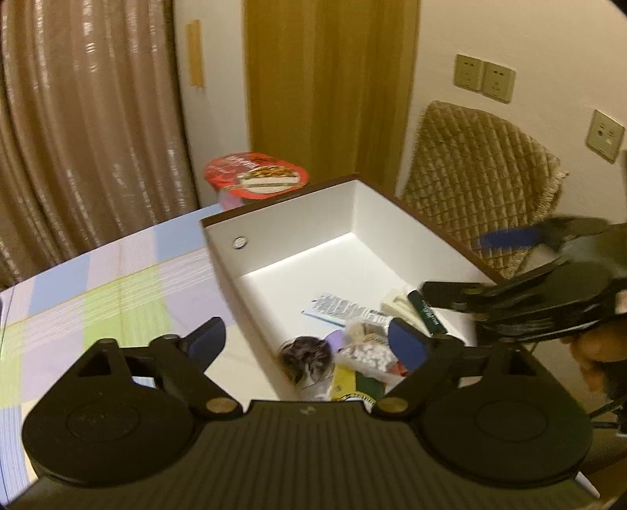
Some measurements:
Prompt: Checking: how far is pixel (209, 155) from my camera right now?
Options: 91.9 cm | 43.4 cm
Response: 91.9 cm

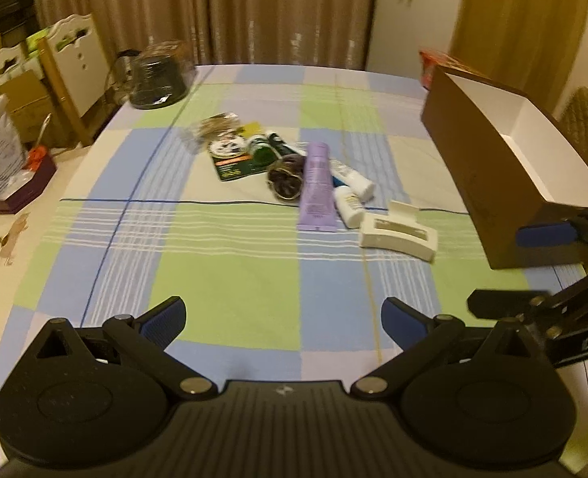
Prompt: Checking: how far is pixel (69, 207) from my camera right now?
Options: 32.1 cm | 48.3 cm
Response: 32.1 cm

